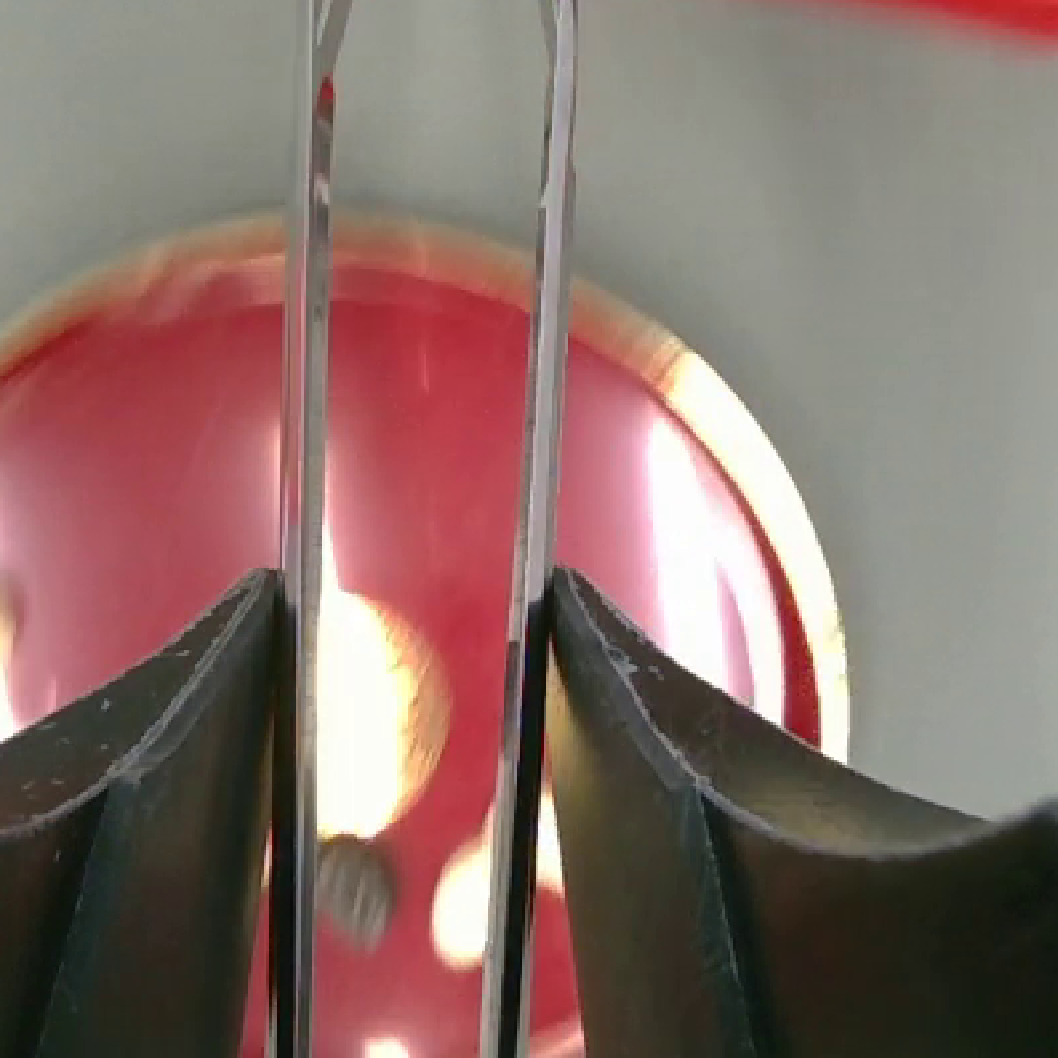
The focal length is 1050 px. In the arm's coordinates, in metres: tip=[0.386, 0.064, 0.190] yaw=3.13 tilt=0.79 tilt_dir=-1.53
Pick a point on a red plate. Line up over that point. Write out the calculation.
Red plate: at (75, 499)
Spot straight below the gripper: (448, 467)
Offset right in the image ≈ -0.117 m
Offset up in the image ≈ -0.012 m
Image right, in the arm's axes = (cos(yaw), sin(yaw)) = (cos(3.13), sin(3.13)) = (-1.000, 0.012)
Image up, in the arm's axes = (-sin(yaw), cos(yaw)) = (-0.012, -1.000)
Move = offset right · image right + offset up · image up = -0.117 · (-1.000, 0.012) + (-0.012) · (-0.012, -1.000) = (0.117, 0.011) m
Target = tip + move = (0.386, 0.064) + (0.117, 0.011) = (0.503, 0.075) m
Distance to move = √(0.117² + 0.011²) = 0.118 m
Lined up before moving (within 0.02 m)? 0.118 ≥ 0.02, so no
